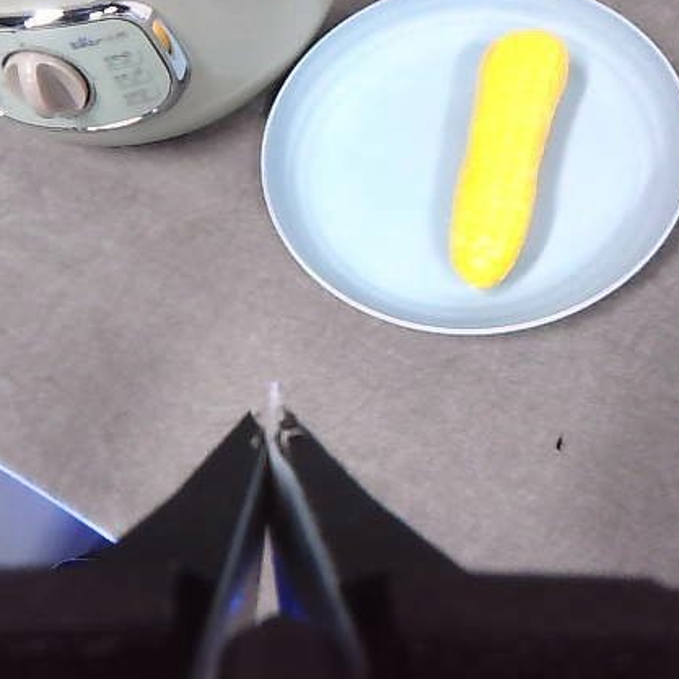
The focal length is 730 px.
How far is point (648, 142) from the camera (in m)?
0.352
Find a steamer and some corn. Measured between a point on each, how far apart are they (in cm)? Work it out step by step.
Steamer: pixel (227, 12), depth ≈ 34.3 cm
Corn: pixel (505, 157), depth ≈ 33.3 cm
Gap across the image ≈ 14.4 cm
Depth gap = 34.3 − 33.3 = 1.0 cm
Distance = √(gap across the image² + depth gap²) = √(14.4² + 1.0²) = 14.4 cm
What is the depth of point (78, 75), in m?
0.342
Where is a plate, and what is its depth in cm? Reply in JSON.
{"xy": [355, 175], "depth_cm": 38.2}
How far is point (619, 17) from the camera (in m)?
0.362
